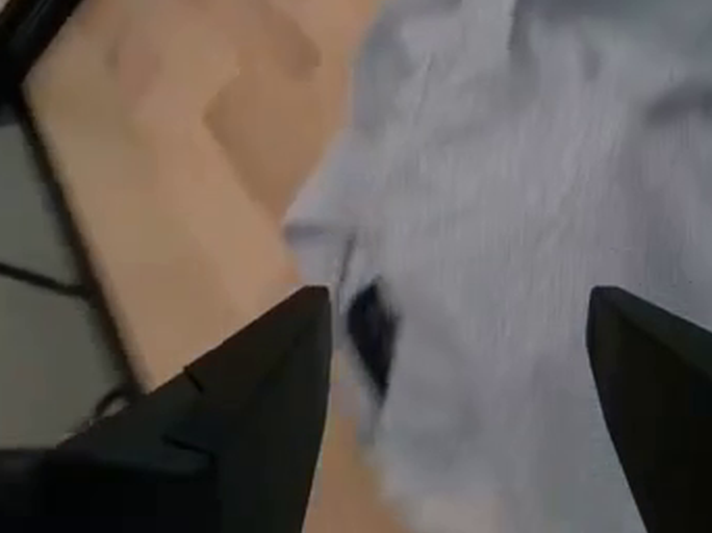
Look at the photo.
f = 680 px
1. Robot self-check: advance 20 cm in gripper direction; still short of the light blue garment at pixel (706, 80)? Return a boolean.
false
2. Does the light blue garment lie left or right of the jaws?
right
3. What's the image-vertical offset of the light blue garment from the gripper's line in the wrist camera, in centimeters?
Moving 1.9 cm up aligns it.
